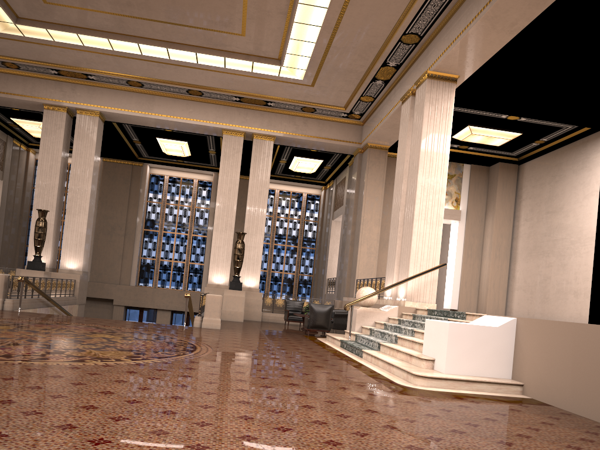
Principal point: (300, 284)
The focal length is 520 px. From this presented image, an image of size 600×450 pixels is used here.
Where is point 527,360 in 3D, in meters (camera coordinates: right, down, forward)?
(2.85, 0.96, 6.46)

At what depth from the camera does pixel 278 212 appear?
82.5 ft

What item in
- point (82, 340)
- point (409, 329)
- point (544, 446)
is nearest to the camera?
point (544, 446)

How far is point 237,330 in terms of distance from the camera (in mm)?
12330

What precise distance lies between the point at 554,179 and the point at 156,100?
13.1 metres

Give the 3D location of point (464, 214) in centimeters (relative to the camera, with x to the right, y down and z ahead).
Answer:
(596, -254, 1871)

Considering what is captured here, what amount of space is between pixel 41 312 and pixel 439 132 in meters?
10.9

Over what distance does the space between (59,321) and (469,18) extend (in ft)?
32.4

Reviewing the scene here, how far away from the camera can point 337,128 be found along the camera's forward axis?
17888mm

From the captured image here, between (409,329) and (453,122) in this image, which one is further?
(453,122)

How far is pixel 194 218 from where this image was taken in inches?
968

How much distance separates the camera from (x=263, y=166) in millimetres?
17687

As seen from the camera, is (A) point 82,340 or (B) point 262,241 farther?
(B) point 262,241

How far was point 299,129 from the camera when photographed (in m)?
17.7

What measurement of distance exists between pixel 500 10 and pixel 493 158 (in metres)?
9.40

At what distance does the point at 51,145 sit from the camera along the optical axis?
16.8 meters

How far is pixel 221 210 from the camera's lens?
17.5m

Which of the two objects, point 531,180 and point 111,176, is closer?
point 531,180

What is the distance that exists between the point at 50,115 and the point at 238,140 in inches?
240

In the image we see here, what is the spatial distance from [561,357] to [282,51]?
11177 millimetres

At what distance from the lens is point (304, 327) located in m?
13.3

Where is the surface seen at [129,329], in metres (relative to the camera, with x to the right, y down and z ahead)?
(-3.34, 0.88, 10.14)

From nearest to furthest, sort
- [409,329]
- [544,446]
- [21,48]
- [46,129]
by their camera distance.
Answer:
[544,446]
[409,329]
[21,48]
[46,129]
